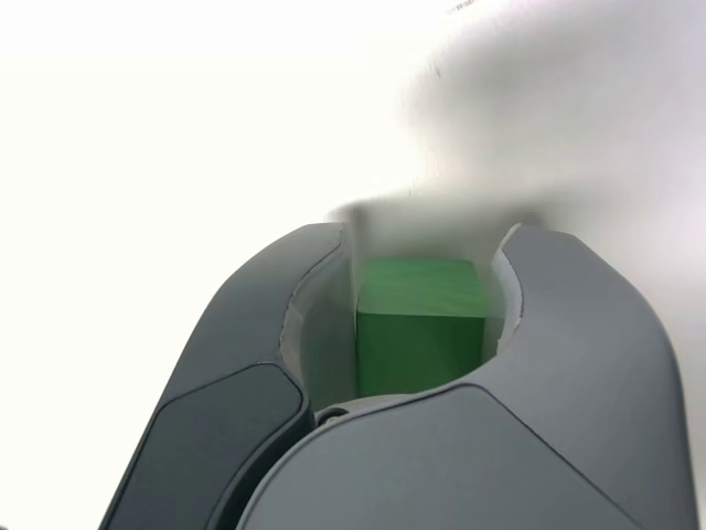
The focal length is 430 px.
Which one is more in the foreground, point 598,45 or point 472,230?
Point 598,45 is closer.
please estimate depth for point 63,198
Report lengths in metres.
I'd estimate 0.172 metres.
Guess how far point 677,49 is from the lens. Report lengths in metres.
Somewhere near 0.128 metres.
What's the distance to point 93,497 from the camera position, in metres?
Its depth is about 0.256 metres.
Which of point 43,148 and point 110,360 is the camera farther from?
Point 110,360 sits farther back.
